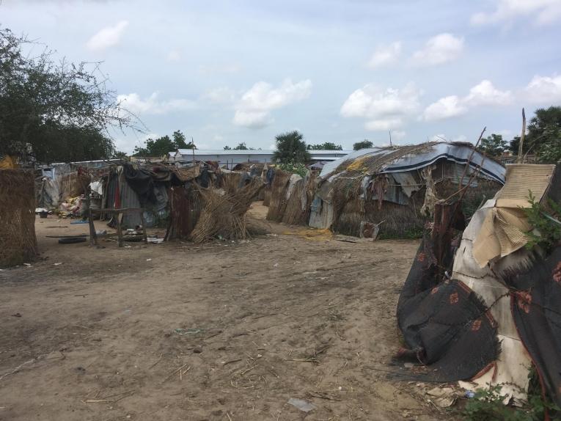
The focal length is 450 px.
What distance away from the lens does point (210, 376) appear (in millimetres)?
3842

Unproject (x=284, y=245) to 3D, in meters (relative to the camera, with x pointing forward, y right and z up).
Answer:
(11.52, 0.11, -0.89)

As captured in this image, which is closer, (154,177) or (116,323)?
(116,323)

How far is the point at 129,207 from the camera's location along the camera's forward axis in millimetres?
15297

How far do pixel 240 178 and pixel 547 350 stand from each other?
50.9 feet

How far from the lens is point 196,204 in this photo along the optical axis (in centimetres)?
1255

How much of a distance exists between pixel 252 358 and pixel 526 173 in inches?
118

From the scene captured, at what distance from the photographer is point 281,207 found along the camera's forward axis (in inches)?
674

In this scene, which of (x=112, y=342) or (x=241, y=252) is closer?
(x=112, y=342)

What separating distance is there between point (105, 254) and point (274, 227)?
21.9 ft

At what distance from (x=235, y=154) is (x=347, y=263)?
47469 mm

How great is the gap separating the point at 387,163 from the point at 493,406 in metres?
11.2

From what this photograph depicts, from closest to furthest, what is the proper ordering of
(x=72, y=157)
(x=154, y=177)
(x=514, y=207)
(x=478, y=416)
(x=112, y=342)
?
(x=478, y=416), (x=514, y=207), (x=112, y=342), (x=72, y=157), (x=154, y=177)

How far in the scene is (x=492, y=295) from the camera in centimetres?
367

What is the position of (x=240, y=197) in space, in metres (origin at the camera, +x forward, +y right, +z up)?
(12.23, -1.10, 0.35)

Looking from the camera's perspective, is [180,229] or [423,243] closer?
[423,243]

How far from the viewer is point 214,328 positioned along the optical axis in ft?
16.6

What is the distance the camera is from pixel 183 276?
788 centimetres

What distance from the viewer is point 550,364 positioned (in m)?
3.02

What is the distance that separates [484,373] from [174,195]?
9.97 metres

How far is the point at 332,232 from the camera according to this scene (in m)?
14.1

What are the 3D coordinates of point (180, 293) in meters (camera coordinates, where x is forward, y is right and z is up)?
(6.68, -1.50, -1.23)

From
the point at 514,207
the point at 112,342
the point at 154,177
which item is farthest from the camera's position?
the point at 154,177
